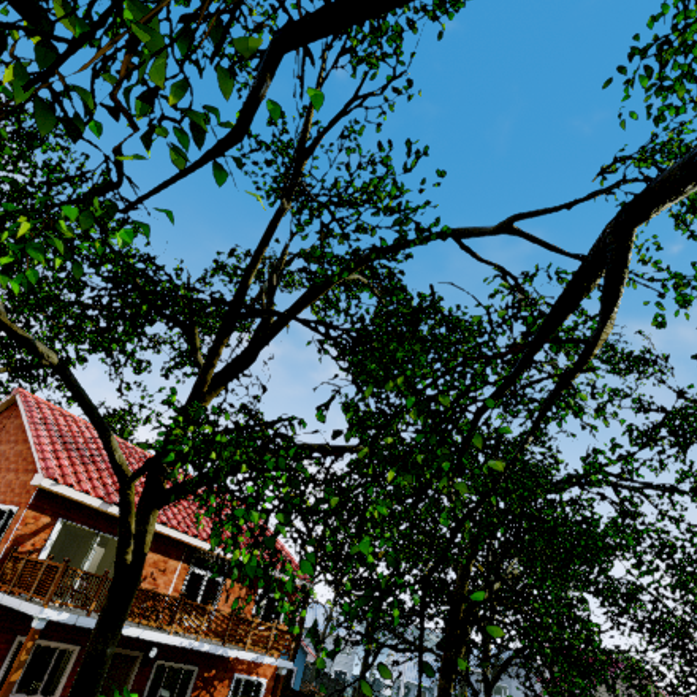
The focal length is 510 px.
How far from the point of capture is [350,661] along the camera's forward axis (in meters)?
72.4

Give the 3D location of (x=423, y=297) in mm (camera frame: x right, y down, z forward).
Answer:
(1866, -1322, 12542)

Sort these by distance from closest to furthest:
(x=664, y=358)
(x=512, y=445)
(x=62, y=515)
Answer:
(x=512, y=445) → (x=62, y=515) → (x=664, y=358)

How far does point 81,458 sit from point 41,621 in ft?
20.6

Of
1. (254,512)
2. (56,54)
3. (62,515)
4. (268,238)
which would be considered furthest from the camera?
(62,515)

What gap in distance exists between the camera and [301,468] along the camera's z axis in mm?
4344

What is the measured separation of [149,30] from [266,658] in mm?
20342

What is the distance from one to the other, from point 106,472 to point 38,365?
12129mm

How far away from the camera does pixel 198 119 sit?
2.17 meters

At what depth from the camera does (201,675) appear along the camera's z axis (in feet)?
63.7

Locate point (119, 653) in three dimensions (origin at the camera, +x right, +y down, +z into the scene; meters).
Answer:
(-7.95, 10.50, 18.32)

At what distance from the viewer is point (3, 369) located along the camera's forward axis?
287 inches

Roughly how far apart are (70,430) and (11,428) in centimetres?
191

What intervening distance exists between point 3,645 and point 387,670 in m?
15.2

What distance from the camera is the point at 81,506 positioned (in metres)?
16.3

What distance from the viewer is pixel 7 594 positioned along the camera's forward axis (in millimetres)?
13560

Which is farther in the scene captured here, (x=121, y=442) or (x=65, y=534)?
(x=65, y=534)

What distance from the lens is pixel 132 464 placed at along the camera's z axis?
2067 centimetres

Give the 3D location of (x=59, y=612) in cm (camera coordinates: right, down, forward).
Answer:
(-701, 634, 1273)

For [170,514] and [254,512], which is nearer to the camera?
[254,512]

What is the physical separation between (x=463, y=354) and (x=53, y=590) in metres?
13.2

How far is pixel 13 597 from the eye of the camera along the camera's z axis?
13250mm

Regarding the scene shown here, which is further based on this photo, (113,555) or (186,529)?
(113,555)
